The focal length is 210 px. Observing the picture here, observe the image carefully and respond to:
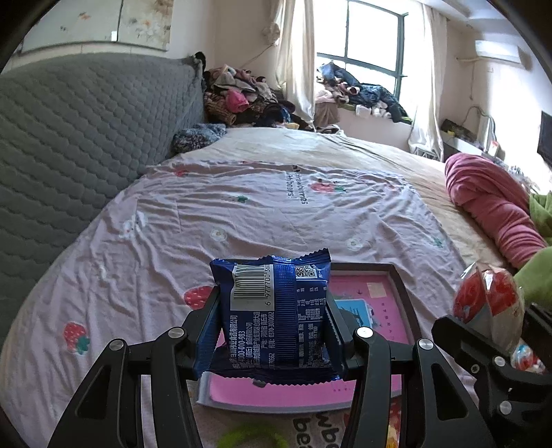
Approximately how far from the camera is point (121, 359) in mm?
53

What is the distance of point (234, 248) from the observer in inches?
15.52

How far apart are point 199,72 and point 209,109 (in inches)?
12.29

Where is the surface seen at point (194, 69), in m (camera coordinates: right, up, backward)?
(-0.560, 1.189, -1.092)

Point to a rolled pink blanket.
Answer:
(493, 210)

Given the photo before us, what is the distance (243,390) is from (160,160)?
967mm

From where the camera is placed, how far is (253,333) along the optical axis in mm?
93

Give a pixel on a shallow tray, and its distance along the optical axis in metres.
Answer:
[387, 307], 0.305 metres

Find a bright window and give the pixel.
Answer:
(372, 38)

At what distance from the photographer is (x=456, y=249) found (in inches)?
15.87

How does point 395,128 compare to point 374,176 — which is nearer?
point 374,176

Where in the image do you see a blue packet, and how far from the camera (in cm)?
(276,311), 9.8 cm

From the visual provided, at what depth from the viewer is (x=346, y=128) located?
2.257m

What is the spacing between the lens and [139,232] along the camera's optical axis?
1.362ft

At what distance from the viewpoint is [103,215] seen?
0.430 m

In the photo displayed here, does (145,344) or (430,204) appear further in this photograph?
(430,204)

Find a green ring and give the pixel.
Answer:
(247, 438)

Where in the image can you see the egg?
(488, 307)

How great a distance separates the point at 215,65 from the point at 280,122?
122.6 cm

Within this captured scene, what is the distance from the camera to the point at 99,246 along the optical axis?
0.363 m

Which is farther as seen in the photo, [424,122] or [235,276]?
[424,122]

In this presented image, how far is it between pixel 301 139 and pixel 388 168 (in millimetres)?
531

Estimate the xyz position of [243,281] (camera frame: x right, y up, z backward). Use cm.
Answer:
(-1.5, -2.2, -10.5)
